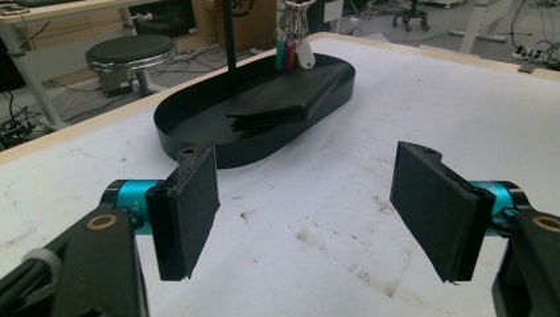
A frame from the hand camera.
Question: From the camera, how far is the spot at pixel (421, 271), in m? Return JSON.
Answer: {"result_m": 0.192}

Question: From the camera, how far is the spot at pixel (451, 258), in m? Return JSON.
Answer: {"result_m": 0.076}

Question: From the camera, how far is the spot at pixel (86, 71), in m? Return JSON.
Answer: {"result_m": 2.026}

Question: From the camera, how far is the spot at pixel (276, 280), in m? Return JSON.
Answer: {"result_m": 0.189}

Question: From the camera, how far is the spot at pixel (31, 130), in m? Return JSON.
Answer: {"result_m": 1.536}

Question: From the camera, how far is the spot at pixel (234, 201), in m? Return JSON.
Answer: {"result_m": 0.248}

